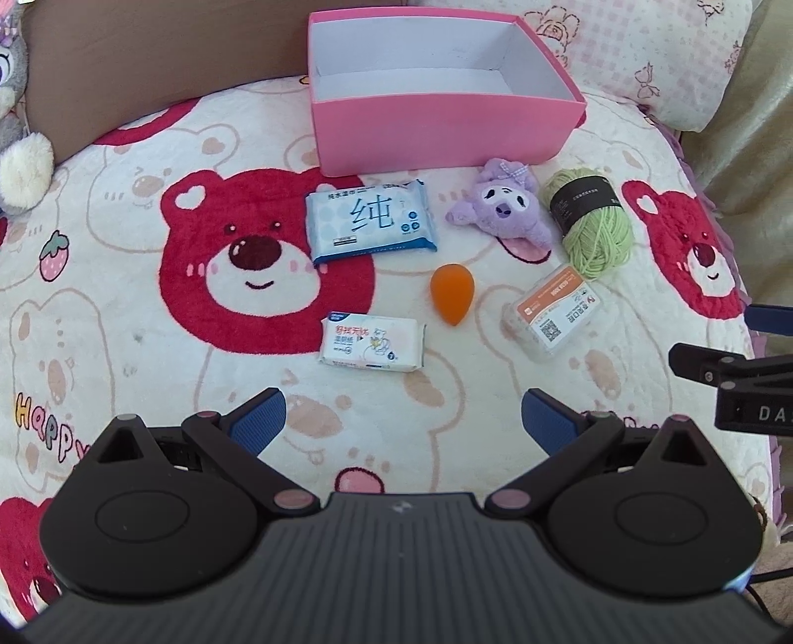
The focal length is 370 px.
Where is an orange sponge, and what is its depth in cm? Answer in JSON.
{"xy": [452, 280], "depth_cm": 32.3}
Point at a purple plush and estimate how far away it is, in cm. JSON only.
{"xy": [502, 204], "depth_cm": 35.3}
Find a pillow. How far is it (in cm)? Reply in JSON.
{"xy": [667, 57], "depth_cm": 39.3}
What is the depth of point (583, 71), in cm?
45.7
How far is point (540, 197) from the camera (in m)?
0.390
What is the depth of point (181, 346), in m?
0.303
